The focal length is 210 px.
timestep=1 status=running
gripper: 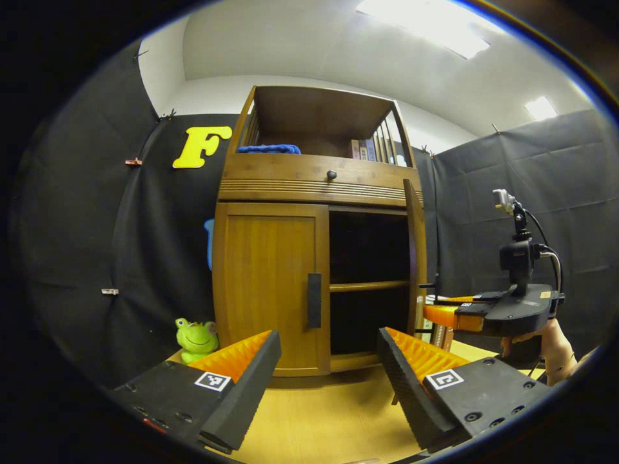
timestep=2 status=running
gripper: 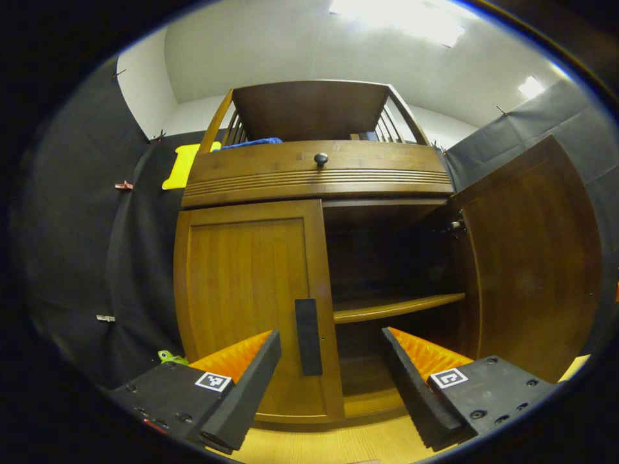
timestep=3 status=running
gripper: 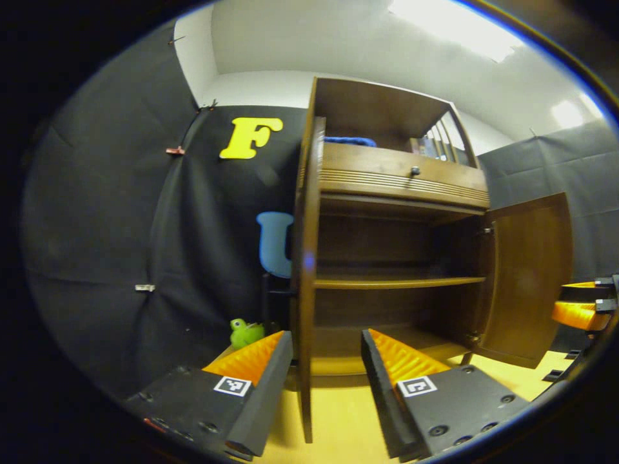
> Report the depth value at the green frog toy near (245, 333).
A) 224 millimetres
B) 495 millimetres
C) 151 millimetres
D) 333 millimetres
B
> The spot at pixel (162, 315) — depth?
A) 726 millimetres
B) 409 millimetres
A
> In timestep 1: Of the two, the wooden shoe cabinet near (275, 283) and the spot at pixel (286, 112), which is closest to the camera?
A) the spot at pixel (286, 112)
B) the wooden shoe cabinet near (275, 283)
B
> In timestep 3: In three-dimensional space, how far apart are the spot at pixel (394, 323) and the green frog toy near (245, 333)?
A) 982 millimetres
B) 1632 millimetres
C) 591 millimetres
C
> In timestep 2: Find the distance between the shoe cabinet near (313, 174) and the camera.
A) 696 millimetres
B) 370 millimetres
B
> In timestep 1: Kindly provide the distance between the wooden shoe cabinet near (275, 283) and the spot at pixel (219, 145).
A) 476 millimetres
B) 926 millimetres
B
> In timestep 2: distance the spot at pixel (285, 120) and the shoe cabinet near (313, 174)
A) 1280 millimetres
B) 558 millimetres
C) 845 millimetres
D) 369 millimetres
B
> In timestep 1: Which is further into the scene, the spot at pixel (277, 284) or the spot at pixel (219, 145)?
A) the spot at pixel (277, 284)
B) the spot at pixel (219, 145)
B
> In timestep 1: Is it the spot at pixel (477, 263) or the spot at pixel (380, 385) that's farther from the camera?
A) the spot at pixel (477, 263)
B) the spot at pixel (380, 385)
A
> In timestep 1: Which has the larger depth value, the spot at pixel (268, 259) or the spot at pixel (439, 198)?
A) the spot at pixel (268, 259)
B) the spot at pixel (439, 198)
B
